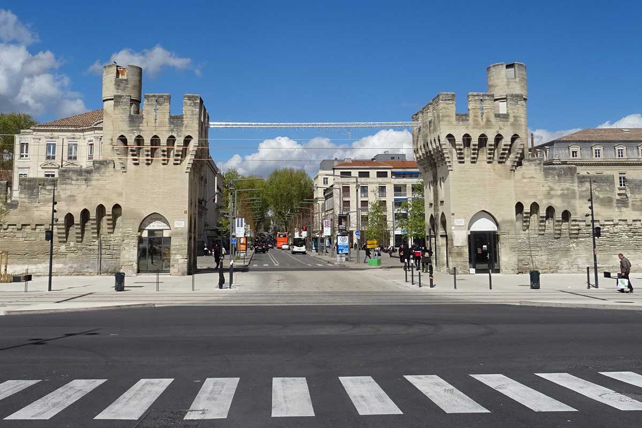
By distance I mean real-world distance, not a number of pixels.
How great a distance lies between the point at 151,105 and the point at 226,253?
4137 cm

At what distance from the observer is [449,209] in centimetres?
3234

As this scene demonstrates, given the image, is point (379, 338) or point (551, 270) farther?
point (551, 270)

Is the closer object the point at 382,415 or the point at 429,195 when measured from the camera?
the point at 382,415

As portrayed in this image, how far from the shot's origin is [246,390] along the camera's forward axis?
713cm

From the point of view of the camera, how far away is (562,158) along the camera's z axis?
6638 cm

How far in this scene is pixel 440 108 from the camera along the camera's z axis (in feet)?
104

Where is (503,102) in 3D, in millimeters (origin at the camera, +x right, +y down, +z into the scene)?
(12121, -7365, 33312)

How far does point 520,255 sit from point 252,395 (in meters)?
28.8

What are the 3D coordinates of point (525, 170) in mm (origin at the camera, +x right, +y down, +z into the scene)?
(13245, -2822, 32500)

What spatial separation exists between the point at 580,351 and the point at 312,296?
43.6 feet

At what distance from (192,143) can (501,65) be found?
20.9 meters

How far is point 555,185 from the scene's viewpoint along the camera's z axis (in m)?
32.4

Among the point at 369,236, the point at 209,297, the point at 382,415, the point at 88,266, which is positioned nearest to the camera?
the point at 382,415

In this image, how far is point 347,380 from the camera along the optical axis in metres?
7.71

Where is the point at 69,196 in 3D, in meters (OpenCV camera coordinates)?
(-15.65, -1.08, 31.28)

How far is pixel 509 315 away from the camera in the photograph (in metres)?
15.2

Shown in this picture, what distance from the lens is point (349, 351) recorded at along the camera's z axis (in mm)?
10008

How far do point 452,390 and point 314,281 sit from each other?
72.5 ft

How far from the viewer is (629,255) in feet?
107

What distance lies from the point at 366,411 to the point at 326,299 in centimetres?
1443

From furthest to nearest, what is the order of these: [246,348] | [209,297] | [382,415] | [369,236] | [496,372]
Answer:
[369,236] > [209,297] > [246,348] > [496,372] > [382,415]

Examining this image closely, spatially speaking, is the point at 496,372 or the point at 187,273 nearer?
the point at 496,372
